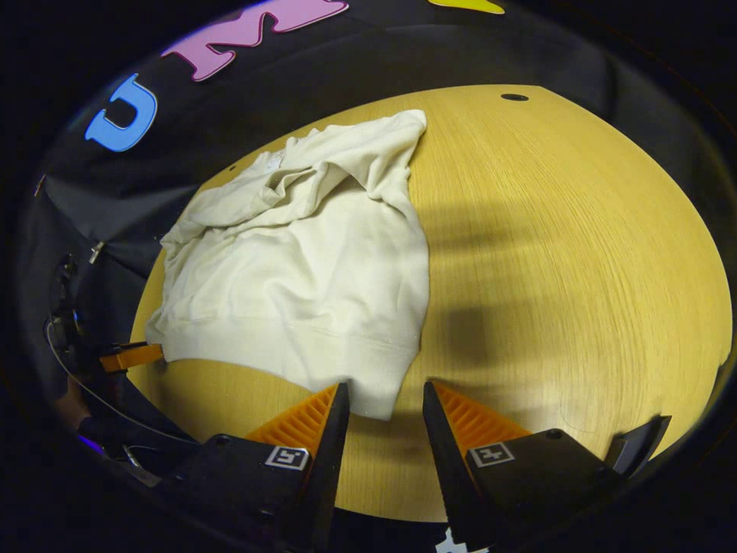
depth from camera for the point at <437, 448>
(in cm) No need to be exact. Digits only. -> 8
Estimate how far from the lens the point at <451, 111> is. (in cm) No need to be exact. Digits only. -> 30
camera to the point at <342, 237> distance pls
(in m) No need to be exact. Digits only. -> 0.23
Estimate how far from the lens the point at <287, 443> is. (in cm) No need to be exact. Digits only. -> 8
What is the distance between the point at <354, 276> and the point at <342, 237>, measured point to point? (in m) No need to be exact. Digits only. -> 0.05
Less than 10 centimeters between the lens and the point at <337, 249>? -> No
